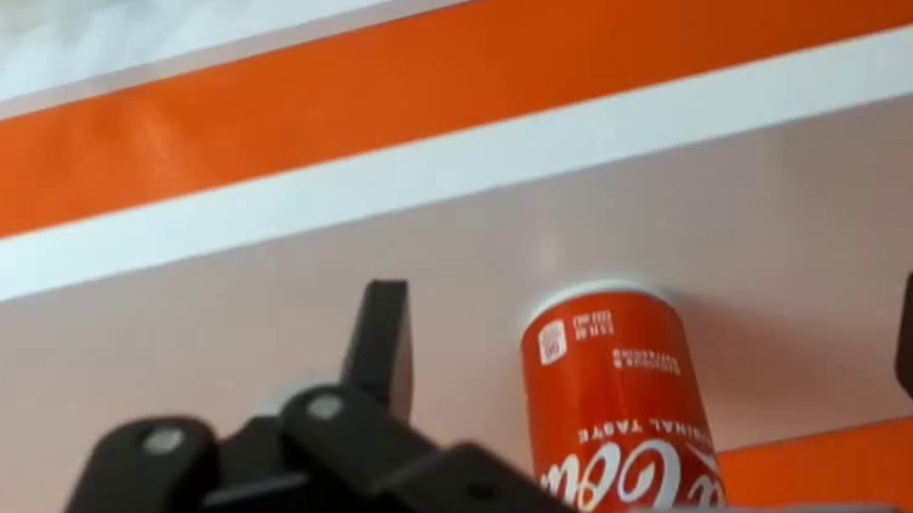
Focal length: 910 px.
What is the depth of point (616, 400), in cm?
27.6
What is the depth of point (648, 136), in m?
0.265
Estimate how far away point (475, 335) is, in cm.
32.3
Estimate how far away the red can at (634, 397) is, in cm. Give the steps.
Real size ≈ 5.4 cm
Edges: (528, 414), (697, 388)
Size in pixels = sqrt((697 - 528)^2 + (414 - 388)^2) = 171 px
Depth = focal length * real size / size in pixels = 910 * 5.4 / 171 = 28.7 cm
